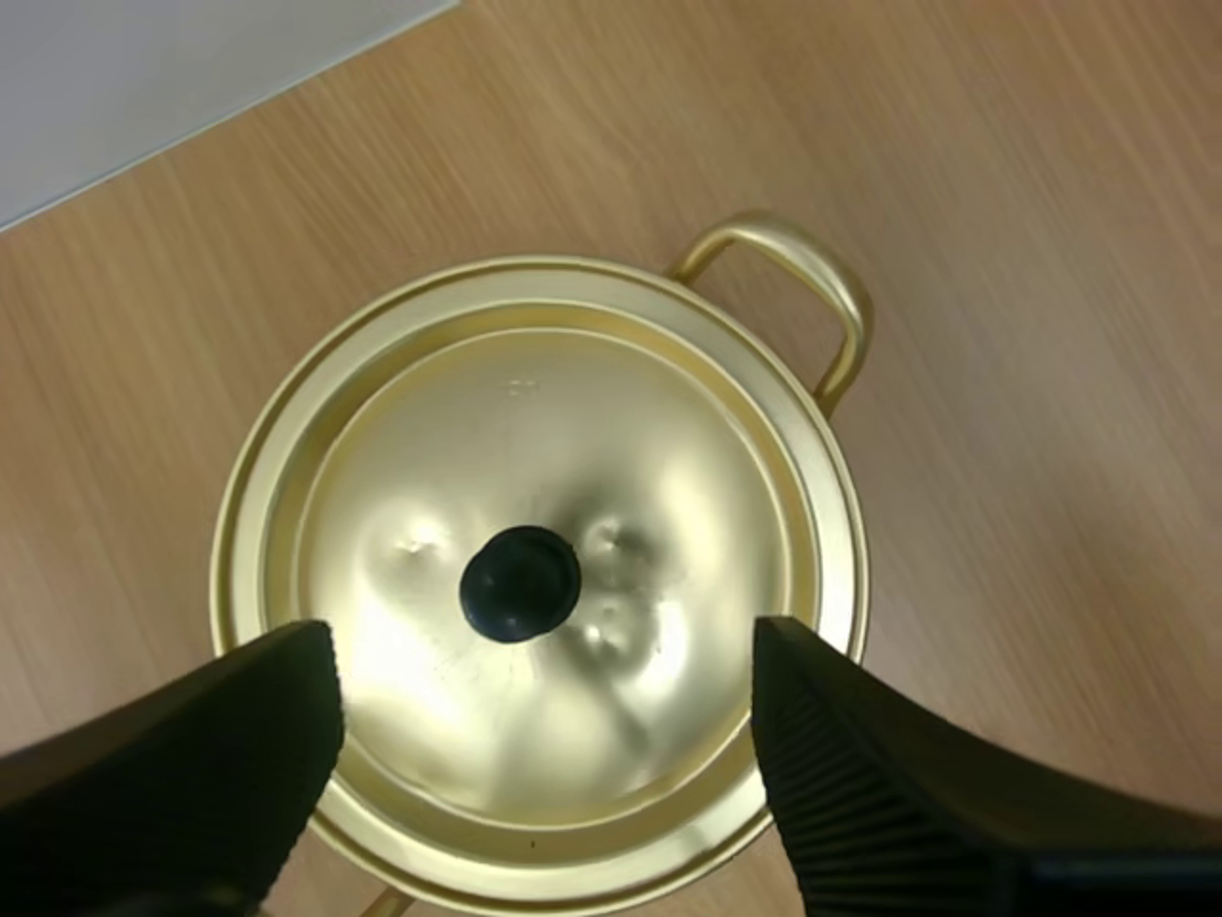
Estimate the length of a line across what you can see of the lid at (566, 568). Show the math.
Actual span ≈ 17.2 cm
Opposite edges: (210, 568), (867, 568)
Apparent span = 867 - 210 = 657 px
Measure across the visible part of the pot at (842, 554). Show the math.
Actual span ≈ 17.2 cm
Opposite edges: (210, 568), (867, 568)
Apparent span = 867 - 210 = 657 px
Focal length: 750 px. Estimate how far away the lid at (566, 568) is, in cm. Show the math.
Depth = focal length × actual span / apparent span = 750 × 17.2 / 657 = 19.6 cm
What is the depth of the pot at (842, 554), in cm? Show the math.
Depth = focal length × actual span / apparent span = 750 × 17.2 / 657 = 19.6 cm
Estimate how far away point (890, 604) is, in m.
0.26
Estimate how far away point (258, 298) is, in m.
0.27
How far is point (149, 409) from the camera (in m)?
0.27
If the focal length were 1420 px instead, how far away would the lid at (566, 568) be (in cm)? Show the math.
Depth = focal length × actual span / apparent span = 1420 × 17.2 / 657 = 37.2 cm
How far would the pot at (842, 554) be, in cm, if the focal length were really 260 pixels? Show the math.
Depth = focal length × actual span / apparent span = 260 × 17.2 / 657 = 6.8 cm
